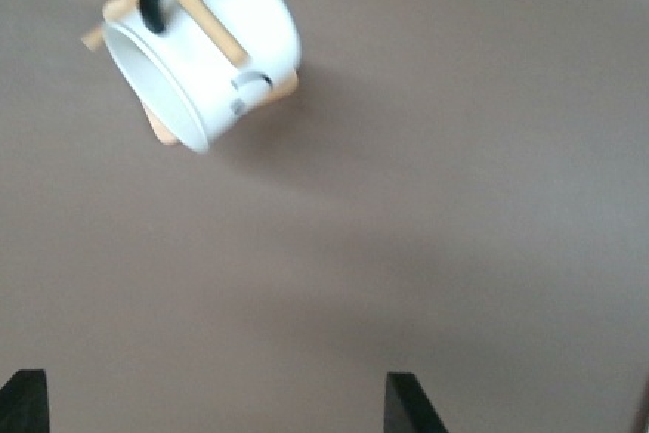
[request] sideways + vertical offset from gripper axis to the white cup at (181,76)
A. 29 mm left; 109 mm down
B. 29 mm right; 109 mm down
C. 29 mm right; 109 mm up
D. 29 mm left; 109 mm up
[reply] D.
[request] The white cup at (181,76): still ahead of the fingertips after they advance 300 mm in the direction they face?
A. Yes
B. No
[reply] B.
